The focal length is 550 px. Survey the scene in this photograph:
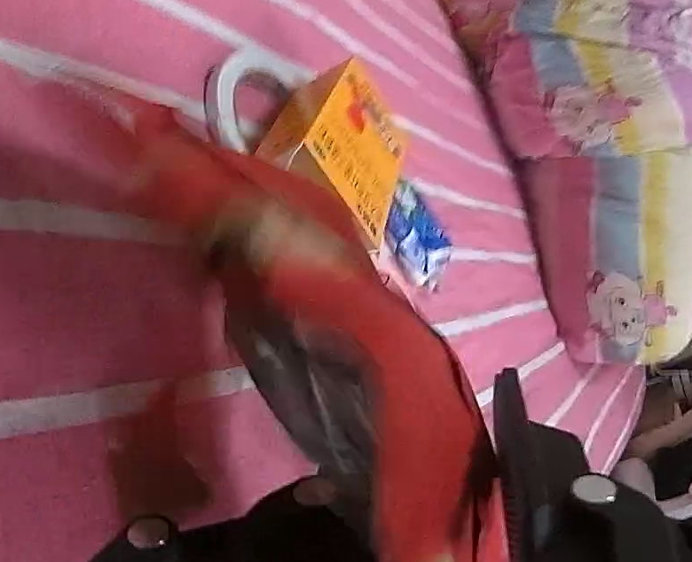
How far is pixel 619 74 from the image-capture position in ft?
2.049

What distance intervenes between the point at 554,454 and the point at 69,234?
6.97 inches

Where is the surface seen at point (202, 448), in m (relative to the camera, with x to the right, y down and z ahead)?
(-0.059, 0.067, 0.206)

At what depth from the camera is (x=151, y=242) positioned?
21.9 centimetres

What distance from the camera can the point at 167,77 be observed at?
0.828 ft

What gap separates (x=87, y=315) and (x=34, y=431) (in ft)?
0.159

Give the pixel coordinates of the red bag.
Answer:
(388, 348)

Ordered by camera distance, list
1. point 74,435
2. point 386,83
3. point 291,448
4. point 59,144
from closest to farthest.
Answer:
point 74,435 → point 59,144 → point 291,448 → point 386,83

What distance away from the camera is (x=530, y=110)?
710 millimetres

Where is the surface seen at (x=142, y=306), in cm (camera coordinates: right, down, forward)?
(-8.1, 1.1, 20.6)

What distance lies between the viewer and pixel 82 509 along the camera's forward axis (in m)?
0.153

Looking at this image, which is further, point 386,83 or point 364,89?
point 386,83

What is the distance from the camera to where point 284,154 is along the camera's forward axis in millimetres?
249

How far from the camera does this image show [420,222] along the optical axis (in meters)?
0.398

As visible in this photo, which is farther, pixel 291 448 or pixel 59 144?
pixel 291 448

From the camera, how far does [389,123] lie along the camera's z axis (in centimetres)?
33.2

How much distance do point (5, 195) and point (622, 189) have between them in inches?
27.87
